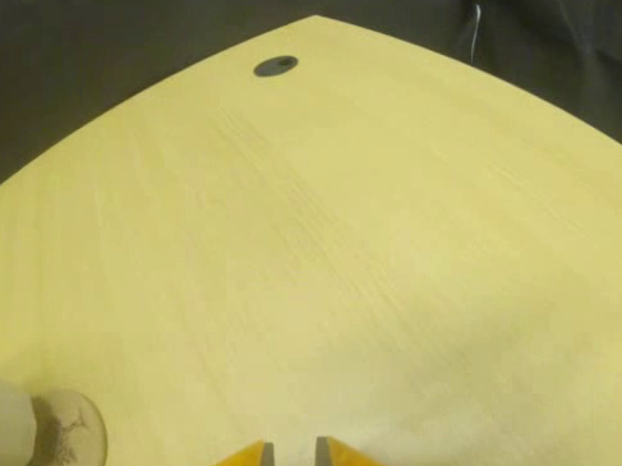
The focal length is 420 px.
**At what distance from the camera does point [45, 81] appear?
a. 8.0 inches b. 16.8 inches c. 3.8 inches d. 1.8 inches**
b

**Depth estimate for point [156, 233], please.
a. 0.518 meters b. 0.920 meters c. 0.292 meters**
c

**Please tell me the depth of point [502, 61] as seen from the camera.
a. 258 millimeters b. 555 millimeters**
b

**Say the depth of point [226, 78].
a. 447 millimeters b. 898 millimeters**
a

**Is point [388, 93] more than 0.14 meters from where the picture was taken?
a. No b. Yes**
b

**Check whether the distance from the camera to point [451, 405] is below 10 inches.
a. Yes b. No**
a

